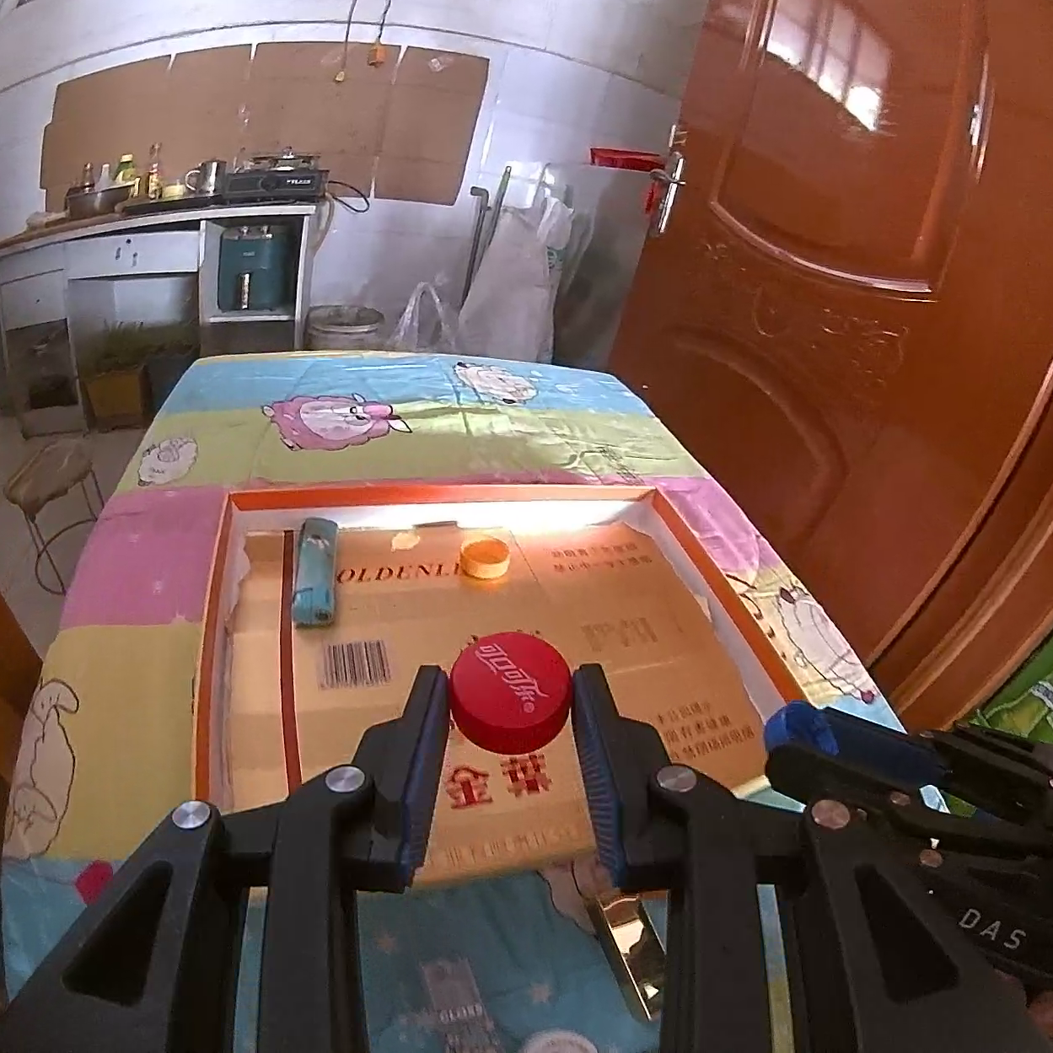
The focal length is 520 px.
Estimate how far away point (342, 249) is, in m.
1.64
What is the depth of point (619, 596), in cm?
32.0
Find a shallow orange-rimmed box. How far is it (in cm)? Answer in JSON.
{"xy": [214, 598], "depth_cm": 22.8}
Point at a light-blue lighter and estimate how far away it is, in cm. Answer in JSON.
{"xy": [314, 581], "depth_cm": 26.2}
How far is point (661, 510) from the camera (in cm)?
37.2
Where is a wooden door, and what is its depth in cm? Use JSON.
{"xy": [856, 294], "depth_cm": 51.4}
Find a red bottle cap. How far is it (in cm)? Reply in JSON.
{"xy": [510, 692], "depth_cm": 11.8}
